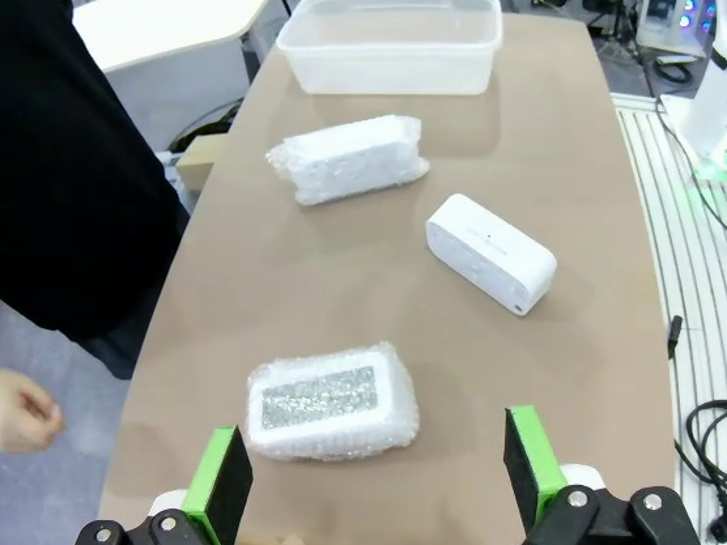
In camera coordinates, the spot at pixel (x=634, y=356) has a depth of 438 mm.
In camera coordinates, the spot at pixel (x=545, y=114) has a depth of 637 mm.
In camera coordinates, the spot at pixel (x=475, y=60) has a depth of 602 mm.
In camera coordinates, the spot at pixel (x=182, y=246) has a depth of 600 mm.
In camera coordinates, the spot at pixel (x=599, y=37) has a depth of 2058 mm.
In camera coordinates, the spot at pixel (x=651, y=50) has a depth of 2066 mm.
